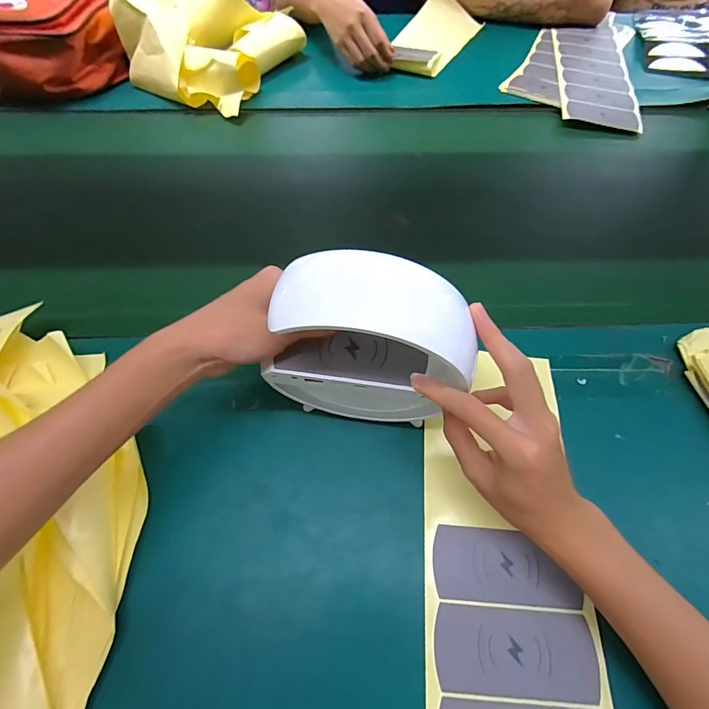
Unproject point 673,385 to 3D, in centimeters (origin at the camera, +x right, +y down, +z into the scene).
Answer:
(29.6, 2.9, 36.3)

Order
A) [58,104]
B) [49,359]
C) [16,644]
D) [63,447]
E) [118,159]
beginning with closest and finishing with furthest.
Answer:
1. [63,447]
2. [16,644]
3. [49,359]
4. [118,159]
5. [58,104]

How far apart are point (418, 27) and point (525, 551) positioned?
0.834m

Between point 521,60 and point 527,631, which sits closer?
point 527,631

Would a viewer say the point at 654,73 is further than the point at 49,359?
Yes

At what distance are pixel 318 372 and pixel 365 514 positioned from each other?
0.408ft

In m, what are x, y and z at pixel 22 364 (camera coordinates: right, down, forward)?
(-0.292, 0.009, 0.366)

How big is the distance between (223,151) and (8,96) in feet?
1.060

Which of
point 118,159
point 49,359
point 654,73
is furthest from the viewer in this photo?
point 654,73

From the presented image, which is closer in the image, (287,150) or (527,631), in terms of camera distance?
(527,631)

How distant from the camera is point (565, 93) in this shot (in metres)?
0.608

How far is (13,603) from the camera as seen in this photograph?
0.261 metres

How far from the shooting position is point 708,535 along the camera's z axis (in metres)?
0.312

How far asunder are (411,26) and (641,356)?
0.697 m

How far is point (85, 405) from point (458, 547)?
0.267 meters

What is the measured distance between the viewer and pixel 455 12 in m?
0.720

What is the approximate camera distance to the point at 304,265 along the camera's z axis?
24.2 cm

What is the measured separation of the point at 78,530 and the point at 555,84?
823mm

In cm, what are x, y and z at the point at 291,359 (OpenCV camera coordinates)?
(-4.4, 0.4, 28.4)

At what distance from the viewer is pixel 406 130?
60.0cm

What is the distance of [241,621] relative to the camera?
0.952 feet

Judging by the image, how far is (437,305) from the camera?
24.5 cm

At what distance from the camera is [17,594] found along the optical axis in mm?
263
